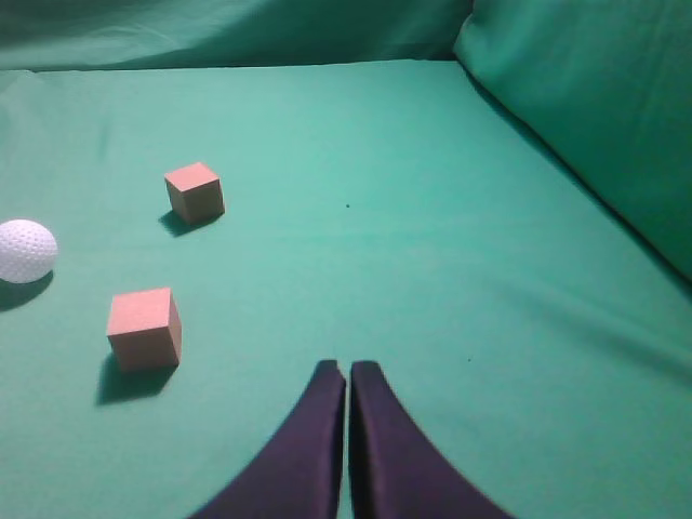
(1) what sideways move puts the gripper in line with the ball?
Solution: Left by 7.4 inches.
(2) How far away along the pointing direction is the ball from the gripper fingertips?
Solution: Approximately 7.6 inches.
